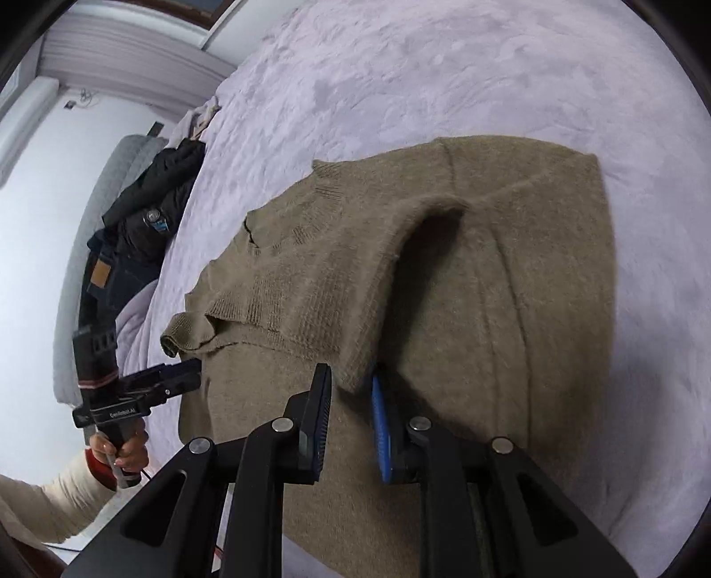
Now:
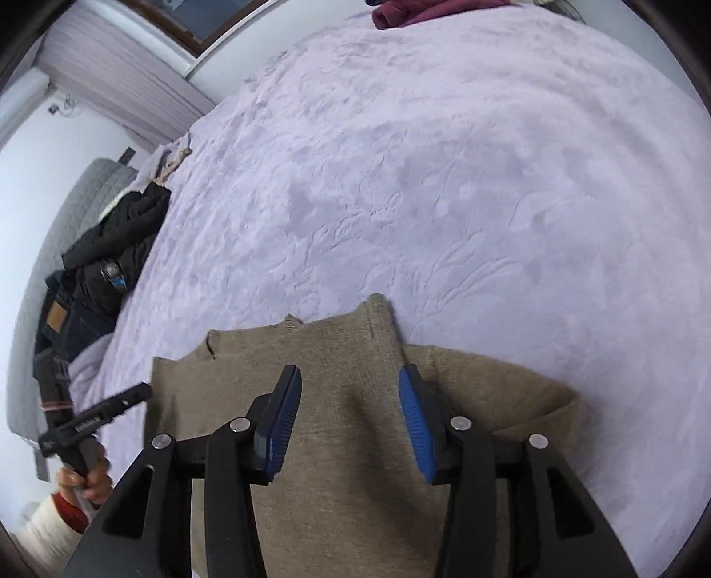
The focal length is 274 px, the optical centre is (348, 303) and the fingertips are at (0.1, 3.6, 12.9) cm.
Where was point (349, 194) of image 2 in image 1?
[363, 69]
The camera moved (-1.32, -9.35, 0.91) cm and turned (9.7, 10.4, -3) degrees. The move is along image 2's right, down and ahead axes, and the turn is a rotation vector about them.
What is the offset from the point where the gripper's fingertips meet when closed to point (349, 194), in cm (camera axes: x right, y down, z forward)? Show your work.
Same point in image 1: (363, 69)
Lens distortion: too large to triangulate
Depth ~ 21.3 cm
Right of the camera ~ 0.1 cm
Down from the camera ~ -9.0 cm
From the fingertips = (right, down, depth) - fingertips = (0.1, -9.0, 21.3) - (0.1, 3.6, 12.9) = (0.0, -12.6, 8.4) cm
If I closed now, would that point be between the fingertips? no
